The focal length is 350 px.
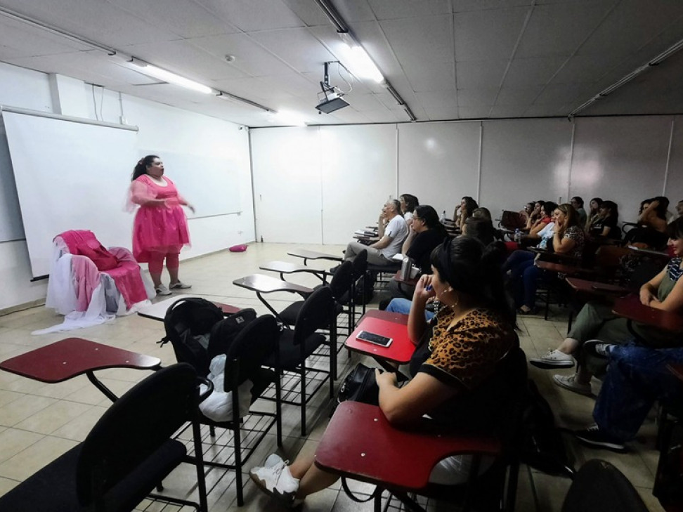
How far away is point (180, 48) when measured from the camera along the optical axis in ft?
12.4

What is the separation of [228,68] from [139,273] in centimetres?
269

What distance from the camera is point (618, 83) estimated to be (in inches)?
163

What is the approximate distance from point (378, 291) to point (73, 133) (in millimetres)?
4351

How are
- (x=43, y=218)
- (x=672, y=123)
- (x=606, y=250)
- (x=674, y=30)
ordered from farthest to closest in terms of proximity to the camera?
1. (x=672, y=123)
2. (x=43, y=218)
3. (x=606, y=250)
4. (x=674, y=30)

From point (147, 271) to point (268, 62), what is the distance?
12.0 feet

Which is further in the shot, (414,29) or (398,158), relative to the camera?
(398,158)

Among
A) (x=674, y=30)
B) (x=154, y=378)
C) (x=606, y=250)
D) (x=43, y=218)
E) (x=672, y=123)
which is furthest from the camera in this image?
(x=672, y=123)

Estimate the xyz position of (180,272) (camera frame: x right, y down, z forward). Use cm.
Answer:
(-268, 28, 637)

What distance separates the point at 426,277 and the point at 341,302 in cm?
167

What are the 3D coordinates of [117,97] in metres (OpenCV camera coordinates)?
(-3.25, -2.34, 5.66)

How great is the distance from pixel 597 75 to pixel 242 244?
7.25 m

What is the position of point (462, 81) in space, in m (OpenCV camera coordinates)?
(1.62, -2.31, 4.47)

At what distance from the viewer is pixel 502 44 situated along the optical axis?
10.5ft

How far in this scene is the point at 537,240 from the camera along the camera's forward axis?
200 inches

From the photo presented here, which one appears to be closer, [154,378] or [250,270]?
[154,378]

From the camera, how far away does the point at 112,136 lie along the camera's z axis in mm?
5315

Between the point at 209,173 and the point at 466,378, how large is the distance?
742 centimetres

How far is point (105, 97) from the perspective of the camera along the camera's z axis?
5481 millimetres

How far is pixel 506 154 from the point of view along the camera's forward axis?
701 cm

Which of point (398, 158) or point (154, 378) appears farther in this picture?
point (398, 158)

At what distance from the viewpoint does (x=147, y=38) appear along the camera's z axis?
3.58 metres

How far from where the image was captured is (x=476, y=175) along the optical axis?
7.31 metres
